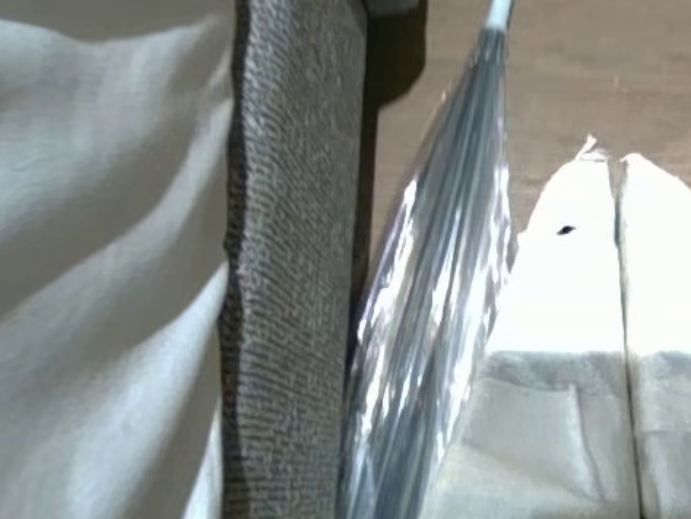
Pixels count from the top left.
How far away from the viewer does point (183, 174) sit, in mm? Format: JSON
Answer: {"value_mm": 310}
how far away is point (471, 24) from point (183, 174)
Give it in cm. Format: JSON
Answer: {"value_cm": 44.8}
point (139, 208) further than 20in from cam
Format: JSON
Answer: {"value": false}
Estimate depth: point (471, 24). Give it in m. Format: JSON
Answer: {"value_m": 0.706}
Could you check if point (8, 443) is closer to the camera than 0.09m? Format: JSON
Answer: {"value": false}
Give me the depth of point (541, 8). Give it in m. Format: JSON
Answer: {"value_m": 0.701}
